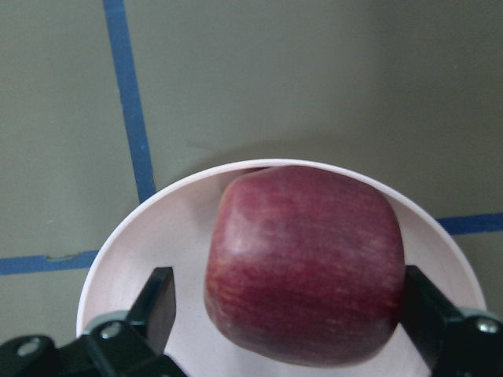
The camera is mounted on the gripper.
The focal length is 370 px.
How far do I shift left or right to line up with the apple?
0.5 centimetres right

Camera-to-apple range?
12.3 centimetres

